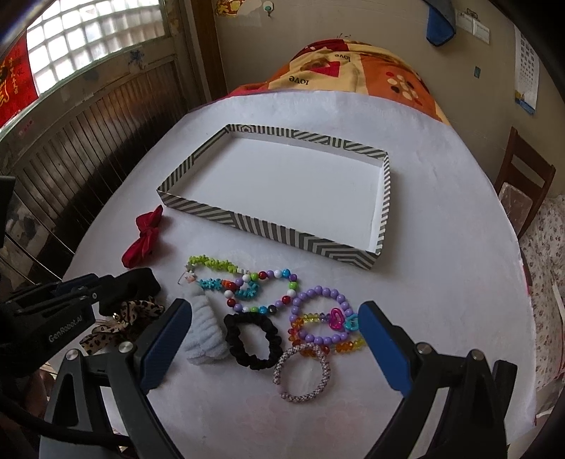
further back: pixel (x=163, y=298) or pixel (x=262, y=177): Pixel (x=262, y=177).
range pixel (x=262, y=177) to pixel (x=142, y=184): 25 centimeters.
pixel (x=331, y=198) camera range: 31 centimeters.
pixel (x=392, y=358) or pixel (x=102, y=224) in front: Pixel (x=392, y=358).
depth reading for pixel (x=313, y=208): 30 centimeters.
estimated depth of pixel (x=142, y=184): 37 centimeters.
Euclidean pixel (x=102, y=224)–pixel (x=313, y=208): 38 centimeters.
